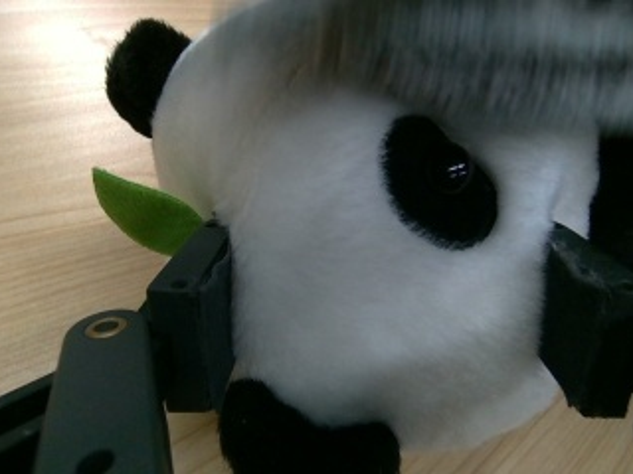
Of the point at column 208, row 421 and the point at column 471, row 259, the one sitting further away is the point at column 208, row 421.
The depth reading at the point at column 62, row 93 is 19.7 cm.
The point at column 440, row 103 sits 7.1 cm from the camera.
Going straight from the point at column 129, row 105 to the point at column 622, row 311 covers 11.1 cm.
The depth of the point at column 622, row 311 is 5.8 cm.
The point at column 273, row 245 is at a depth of 7.7 cm.
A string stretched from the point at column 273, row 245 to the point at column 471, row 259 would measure 3.4 cm.
